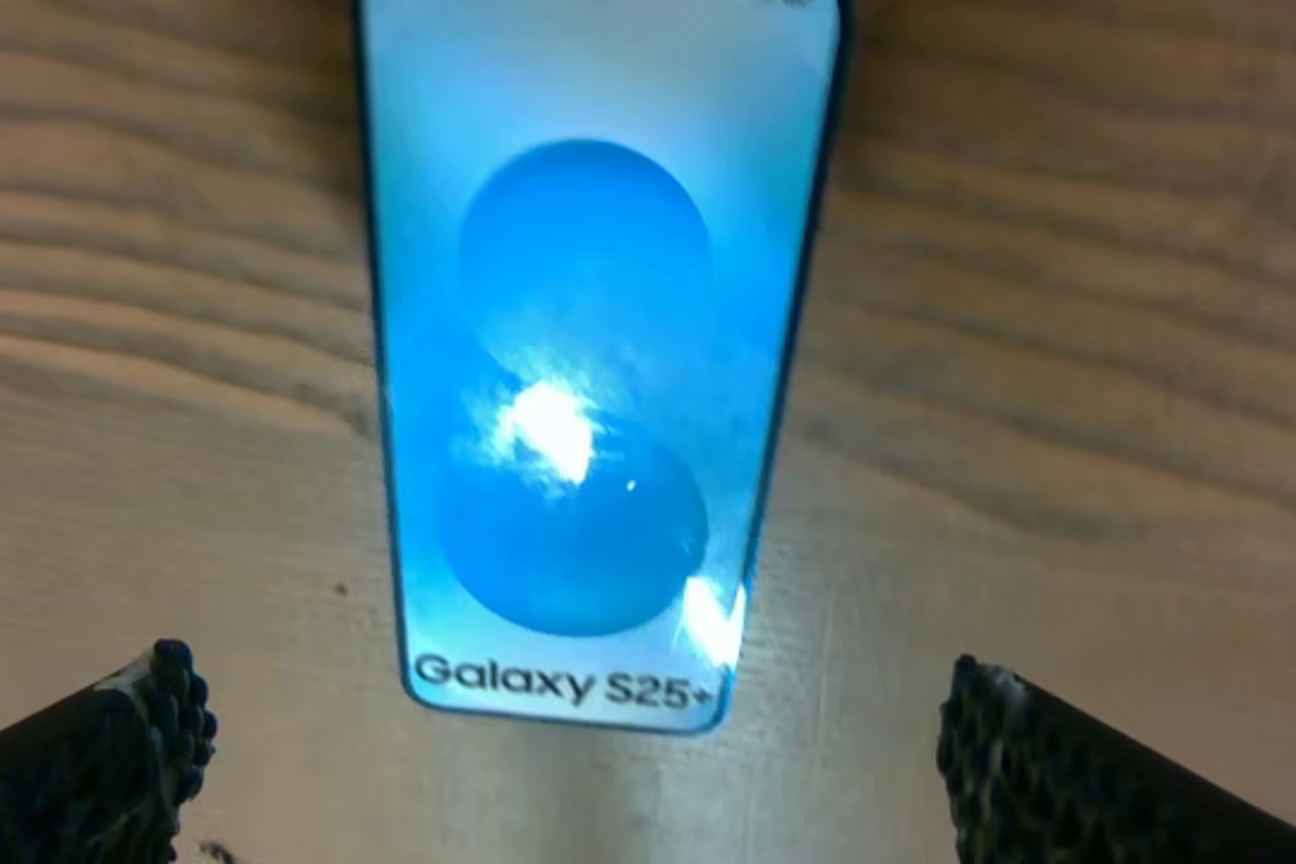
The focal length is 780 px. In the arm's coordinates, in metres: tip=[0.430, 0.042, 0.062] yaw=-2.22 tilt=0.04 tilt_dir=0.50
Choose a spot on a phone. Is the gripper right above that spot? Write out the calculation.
Phone: at (598, 130)
Spot straight below the gripper: (587, 473)
Offset right in the image ~ 0.001 m
Offset up in the image ~ 0.062 m
Image right, in the arm's axes = (cos(yaw), sin(yaw)) = (cos(-2.22), sin(-2.22)) = (-0.605, -0.797)
Image up, in the arm's axes = (-sin(yaw), cos(yaw)) = (0.797, -0.605)
Move = offset right * image right + offset up * image up = 0.001 * (-0.605, -0.797) + 0.062 * (0.797, -0.605) = (0.049, -0.038) m
Target = tip + move = (0.430, 0.042) + (0.049, -0.038) = (0.479, 0.004) m
Length of the move = sqrt(0.049**2 + (-0.038)**2) = 0.062 m
Lined up (within 0.02 m)? 0.062 >= 0.02, so no
